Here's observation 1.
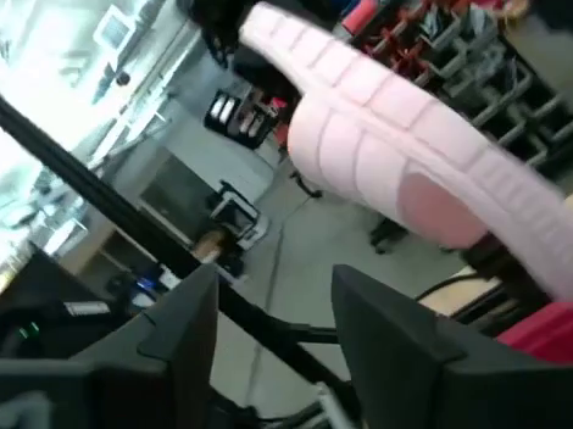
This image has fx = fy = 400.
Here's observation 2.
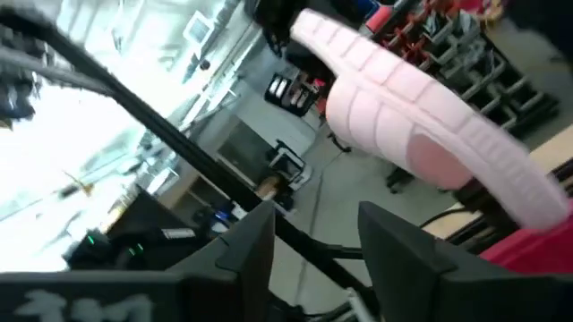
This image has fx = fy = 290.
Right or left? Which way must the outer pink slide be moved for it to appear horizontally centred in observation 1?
left
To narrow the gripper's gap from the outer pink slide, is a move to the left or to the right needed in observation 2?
right
